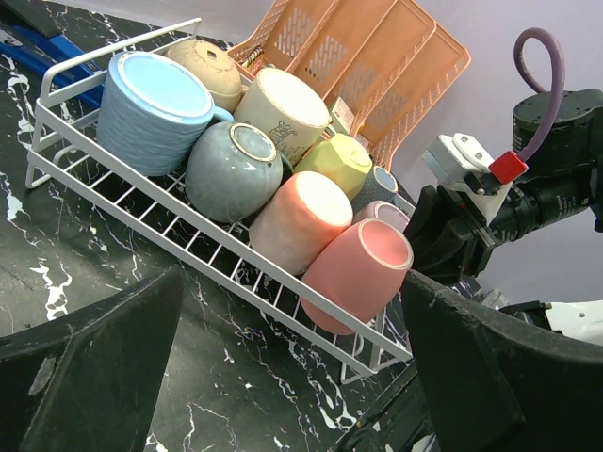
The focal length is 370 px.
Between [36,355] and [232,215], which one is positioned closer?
[36,355]

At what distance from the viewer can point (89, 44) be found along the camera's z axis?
0.53m

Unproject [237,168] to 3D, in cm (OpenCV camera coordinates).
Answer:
(-5.4, -5.7, 34.9)

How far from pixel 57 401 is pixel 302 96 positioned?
41.9 centimetres

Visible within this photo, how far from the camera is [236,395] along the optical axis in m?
0.35

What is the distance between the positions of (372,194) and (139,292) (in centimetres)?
40.0

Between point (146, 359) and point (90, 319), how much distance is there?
2.9 centimetres

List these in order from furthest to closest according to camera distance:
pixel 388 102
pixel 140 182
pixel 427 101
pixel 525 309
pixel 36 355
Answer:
1. pixel 388 102
2. pixel 427 101
3. pixel 525 309
4. pixel 140 182
5. pixel 36 355

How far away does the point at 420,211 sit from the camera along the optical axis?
0.35 metres

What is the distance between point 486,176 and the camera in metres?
0.28

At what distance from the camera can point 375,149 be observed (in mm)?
808

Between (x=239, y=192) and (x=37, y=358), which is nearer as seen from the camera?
(x=37, y=358)

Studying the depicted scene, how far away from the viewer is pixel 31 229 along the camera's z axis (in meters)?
0.33

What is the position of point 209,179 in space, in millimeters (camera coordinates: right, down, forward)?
(-82, -47, 358)

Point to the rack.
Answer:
[170,221]

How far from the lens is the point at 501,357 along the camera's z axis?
7.5 cm

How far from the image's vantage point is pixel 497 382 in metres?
0.08

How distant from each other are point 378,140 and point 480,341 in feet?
2.56
